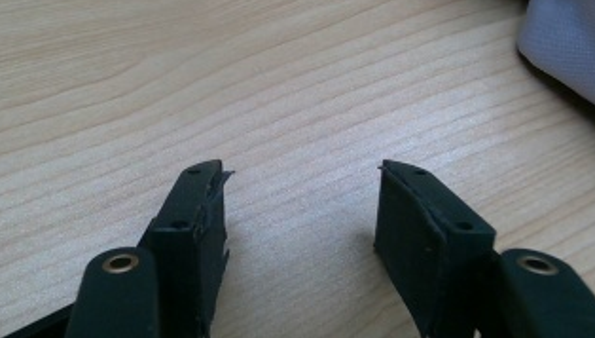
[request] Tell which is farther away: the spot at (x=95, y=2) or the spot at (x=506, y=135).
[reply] The spot at (x=95, y=2).
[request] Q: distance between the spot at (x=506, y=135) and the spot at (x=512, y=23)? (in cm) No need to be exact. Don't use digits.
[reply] Six centimetres.
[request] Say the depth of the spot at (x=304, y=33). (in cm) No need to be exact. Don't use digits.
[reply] Fifteen centimetres.
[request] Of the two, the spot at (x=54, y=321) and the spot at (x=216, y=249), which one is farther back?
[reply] The spot at (x=216, y=249).
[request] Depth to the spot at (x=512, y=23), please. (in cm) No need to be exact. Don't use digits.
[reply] Sixteen centimetres.
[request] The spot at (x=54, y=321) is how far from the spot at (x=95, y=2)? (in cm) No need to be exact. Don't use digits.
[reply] Fourteen centimetres.
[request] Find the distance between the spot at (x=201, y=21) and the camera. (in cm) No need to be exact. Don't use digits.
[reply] Fifteen centimetres.
